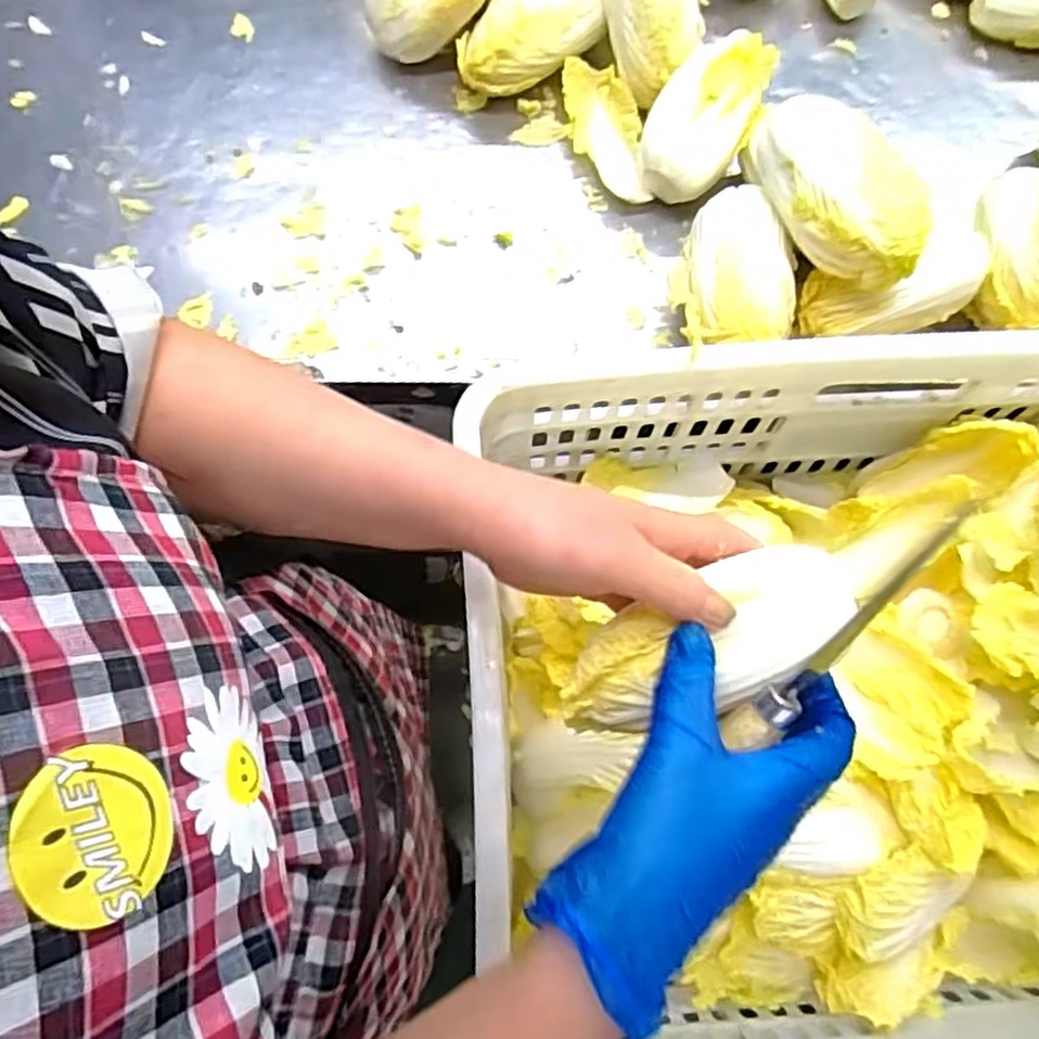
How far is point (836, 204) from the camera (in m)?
0.496
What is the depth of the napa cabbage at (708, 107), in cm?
59.9
